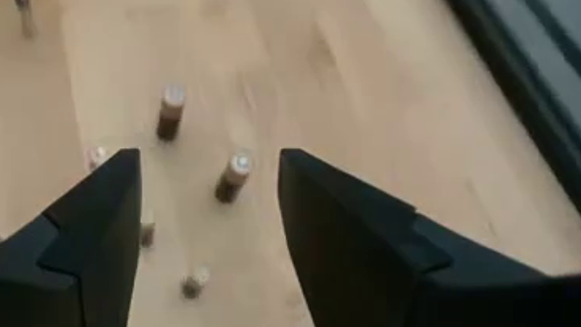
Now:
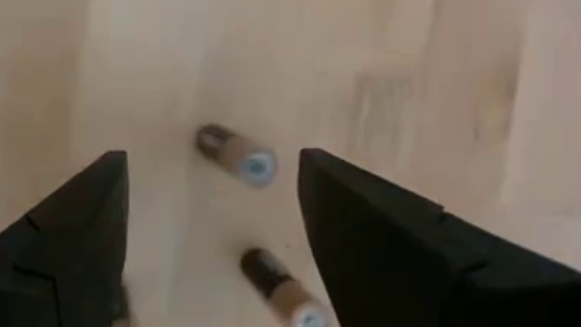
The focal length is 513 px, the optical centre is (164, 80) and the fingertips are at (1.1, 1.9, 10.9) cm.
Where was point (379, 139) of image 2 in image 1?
[264, 103]
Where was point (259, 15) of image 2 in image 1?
[164, 62]
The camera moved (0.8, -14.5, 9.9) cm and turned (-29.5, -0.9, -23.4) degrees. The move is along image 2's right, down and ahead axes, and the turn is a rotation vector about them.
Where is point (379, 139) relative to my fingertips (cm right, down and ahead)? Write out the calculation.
In image 1: (264, 103)
Lens distortion: small
With the camera's turn undone = (264, 103) rotated by (29.5, 0.9, 23.4) degrees = (321, -126)
Shift in y = -126 − 139 = -265 px
Pixels from centre = -126 − 80 = -206 px
Depth = (focal length × move down − pixels from centre × move ahead) / shift = (513 × (-14.5) − (-206) × 9.9) / (-265) = (-7438.5 − (-2039.4)) / (-265) = -5399.1 / (-265) = 20.4 cm
Right of the camera = (x − centre x) × depth / focal length = (379 − 164) × 20.4 / 513 = 8.5 cm
Down from the camera = (y − centre y) × depth / focal length = (139 − 80) × 20.4 / 513 = 2.3 cm
From the fingertips = (right, down, depth) − fingertips = (8.5, 2.3, 20.4) − (1.1, 1.9, 10.9) = (7.4, 0.4, 9.5) cm
Would the fingertips close on that exact spot? no
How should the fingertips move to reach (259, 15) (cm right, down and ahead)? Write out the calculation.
In image 1: (164, 62)
Lens distortion: small
With the camera's turn undone = (164, 62) rotated by (29.5, 0.9, 23.4) degrees = (242, -222)
Shift in y = -222 − 15 = -237 px
Pixels from centre = -222 − 80 = -302 px
Depth = (focal length × move down − pixels from centre × move ahead) / shift = (513 × (-14.5) − (-302) × 9.9) / (-237) = (-7438.5 − (-2989.8)) / (-237) = -4448.7 / (-237) = 18.8 cm
Right of the camera = (x − centre x) × depth / focal length = (259 − 164) × 18.8 / 513 = 3.5 cm
Down from the camera = (y − centre y) × depth / focal length = (15 − 80) × 18.8 / 513 = -2.4 cm
From the fingertips = (right, down, depth) − fingertips = (3.5, -2.4, 18.8) − (1.1, 1.9, 10.9) = (2.4, -4.3, 7.9) cm
Would the fingertips close on that exact spot? no
